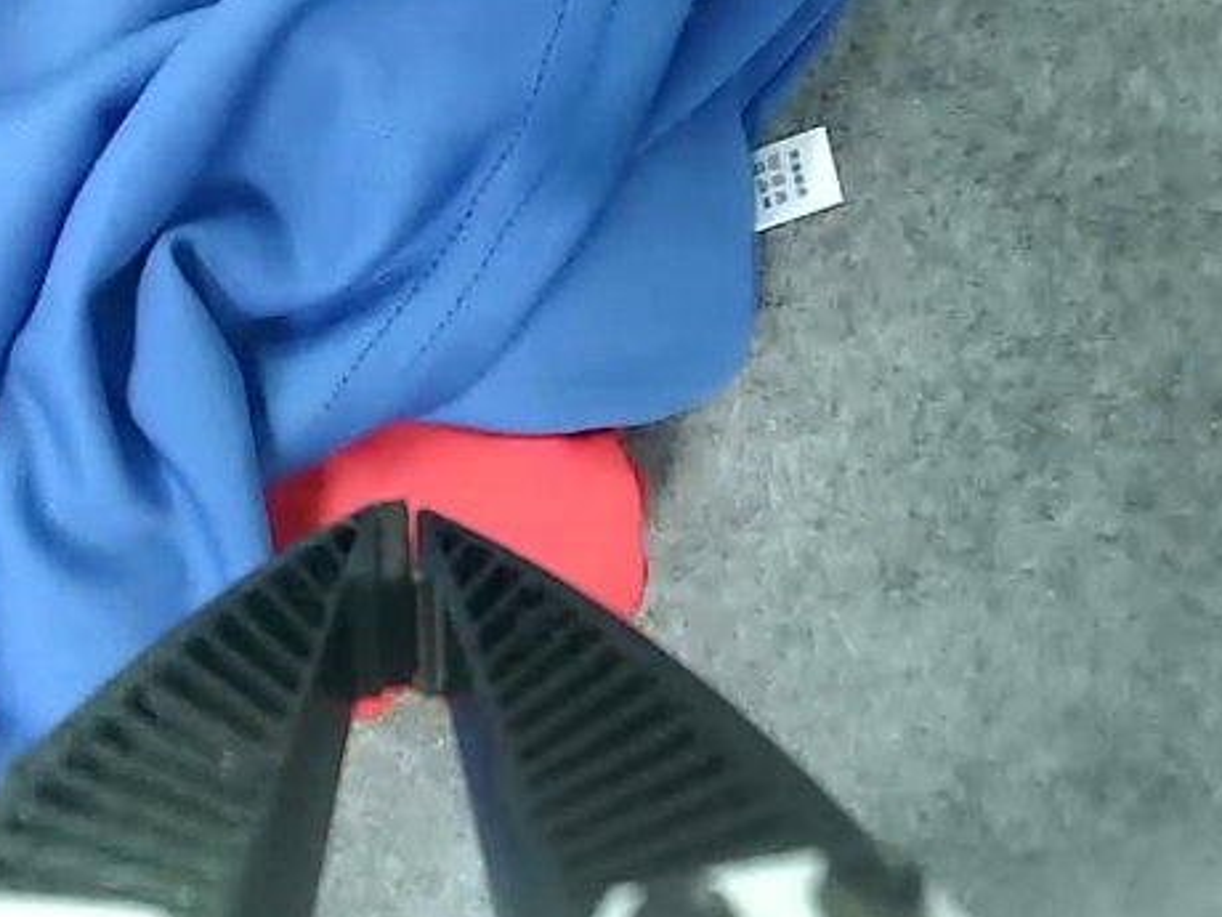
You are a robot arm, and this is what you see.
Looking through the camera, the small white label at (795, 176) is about 20.5 centimetres away.
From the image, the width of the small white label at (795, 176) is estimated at 1.4 centimetres.
